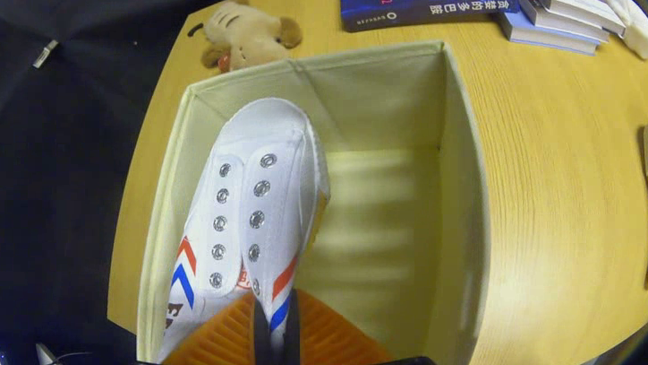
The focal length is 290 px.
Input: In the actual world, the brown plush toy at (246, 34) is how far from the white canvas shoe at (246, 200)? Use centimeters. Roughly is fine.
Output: I get 37 centimeters.
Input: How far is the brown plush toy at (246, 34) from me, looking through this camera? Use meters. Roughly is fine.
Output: Close to 0.38 meters.
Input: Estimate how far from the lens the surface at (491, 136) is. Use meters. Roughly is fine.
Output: Depth: 0.29 meters.
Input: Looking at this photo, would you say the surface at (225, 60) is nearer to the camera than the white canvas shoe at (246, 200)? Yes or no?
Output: No.
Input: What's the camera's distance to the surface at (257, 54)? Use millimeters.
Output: The camera is 379 millimeters from the surface at (257, 54).
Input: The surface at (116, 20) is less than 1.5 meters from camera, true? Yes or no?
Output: Yes.
